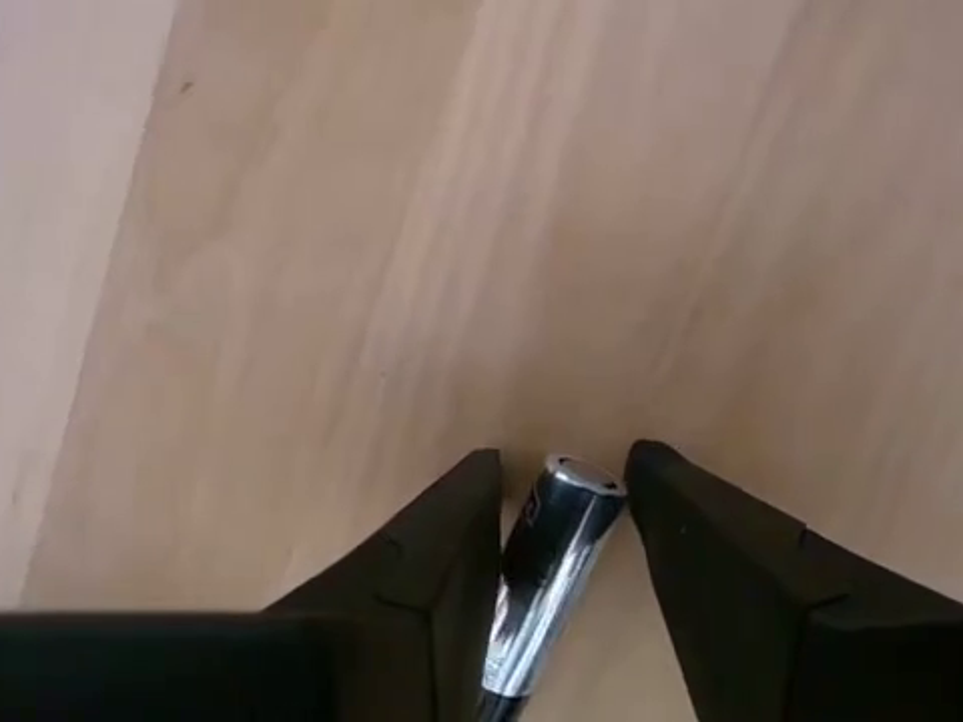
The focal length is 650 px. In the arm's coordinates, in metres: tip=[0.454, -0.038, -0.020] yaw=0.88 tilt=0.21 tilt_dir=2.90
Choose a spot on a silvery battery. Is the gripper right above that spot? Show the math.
Silvery battery: at (558, 540)
Spot straight below the gripper: (583, 481)
Offset right in the picture ≈ -0.003 m
Offset up in the picture ≈ 0.001 m
Picture right, in the arm's axes = (cos(yaw), sin(yaw)) = (cos(0.88), sin(0.88)) = (0.637, 0.771)
Picture up, in the arm's axes = (-sin(yaw), cos(yaw)) = (-0.771, 0.637)
Move = offset right · picture right + offset up · picture up = -0.003 · (0.637, 0.771) + 0.001 · (-0.771, 0.637) = (-0.003, -0.002) m
Goal = tip + move = (0.454, -0.038) + (-0.003, -0.002) = (0.451, -0.040) m
Length of the move = √((-0.003)² + (-0.002)²) = 0.004 m
Lined up (within 0.02 m)? 0.004 < 0.02, so yes
